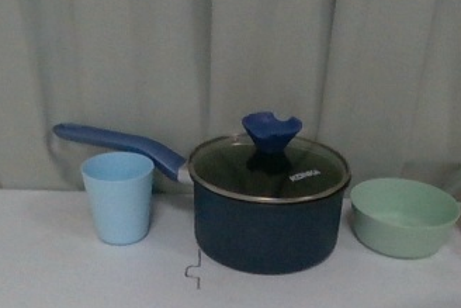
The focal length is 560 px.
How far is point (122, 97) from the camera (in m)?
0.63
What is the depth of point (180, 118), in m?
0.64
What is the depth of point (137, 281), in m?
0.57
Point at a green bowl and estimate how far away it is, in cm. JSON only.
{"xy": [408, 206], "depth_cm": 66.9}
